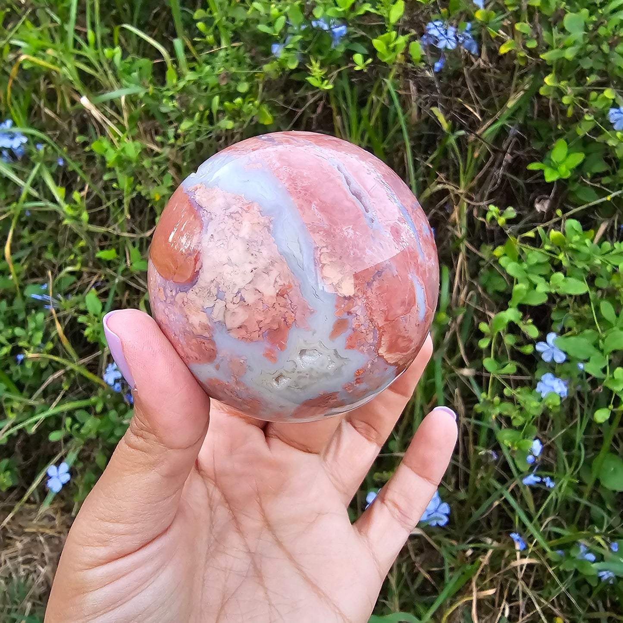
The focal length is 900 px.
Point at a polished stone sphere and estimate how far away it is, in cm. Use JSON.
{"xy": [292, 277], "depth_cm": 21.8}
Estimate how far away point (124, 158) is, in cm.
31.5
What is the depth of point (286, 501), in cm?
28.5
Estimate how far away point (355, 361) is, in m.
0.224
